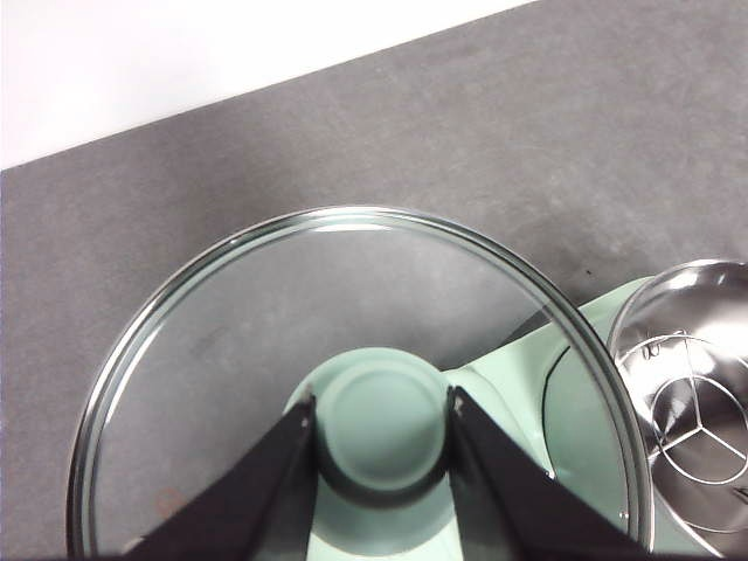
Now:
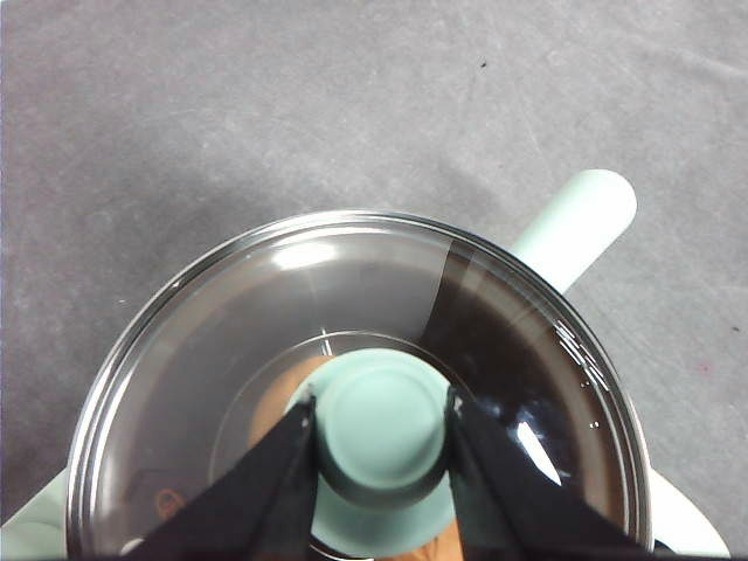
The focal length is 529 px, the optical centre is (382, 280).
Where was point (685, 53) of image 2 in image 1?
out of view
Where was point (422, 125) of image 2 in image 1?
[716, 210]
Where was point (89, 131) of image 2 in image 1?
[475, 143]
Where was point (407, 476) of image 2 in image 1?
moved
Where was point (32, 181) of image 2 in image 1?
[434, 166]
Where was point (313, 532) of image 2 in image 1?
moved
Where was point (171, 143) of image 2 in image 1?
[529, 167]
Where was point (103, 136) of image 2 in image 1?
[484, 149]
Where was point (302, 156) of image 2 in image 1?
[621, 204]
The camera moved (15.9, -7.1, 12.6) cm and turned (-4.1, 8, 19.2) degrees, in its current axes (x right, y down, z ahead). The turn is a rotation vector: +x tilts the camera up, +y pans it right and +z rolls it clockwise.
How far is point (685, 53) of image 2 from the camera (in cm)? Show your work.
Same point in image 1: out of view, so can't triangulate
Depth by eye: about 42.5 cm
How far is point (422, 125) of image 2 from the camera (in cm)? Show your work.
Same point in image 1: (716, 210)
Lens distortion: small
Without the rotation = (716, 210) rotated by (4.1, -8, -19.2) degrees = (582, 89)
Disparity in x = 582 - 422 = 160 px
Pixels from centre = 582 - 382 = 200 px
Depth = (focal length * move right - pixels from centre * move ahead) / disparity = (529 * 15.9 - 200 * 12.6) / 160 = (8411.1 - 2520) / 160 = 5891.1 / 160 = 36.8 cm
